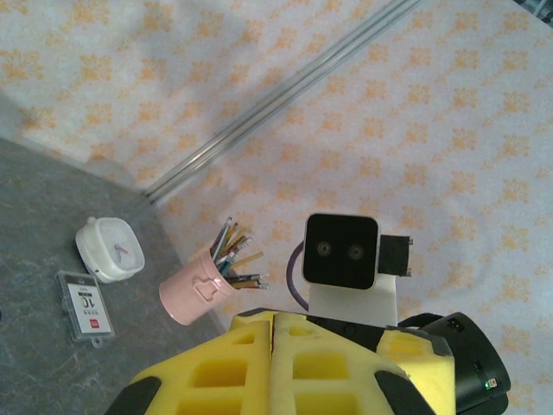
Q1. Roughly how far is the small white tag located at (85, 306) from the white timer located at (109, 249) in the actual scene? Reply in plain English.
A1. My estimate is 8.9 cm.

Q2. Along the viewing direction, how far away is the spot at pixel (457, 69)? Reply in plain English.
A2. 74.8 cm from the camera.

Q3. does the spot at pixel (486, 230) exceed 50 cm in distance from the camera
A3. yes

